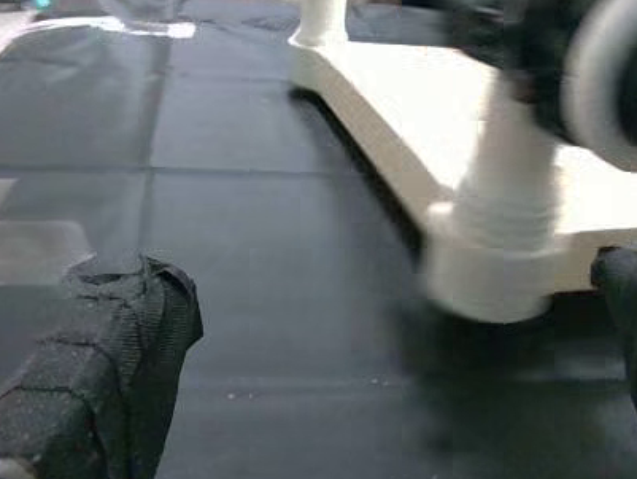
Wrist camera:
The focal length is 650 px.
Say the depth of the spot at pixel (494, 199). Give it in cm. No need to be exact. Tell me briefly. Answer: 21 centimeters, roughly.
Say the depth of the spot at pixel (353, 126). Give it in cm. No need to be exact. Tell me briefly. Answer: 44 centimeters, roughly.
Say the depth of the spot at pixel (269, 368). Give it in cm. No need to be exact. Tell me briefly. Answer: 25 centimeters, roughly.
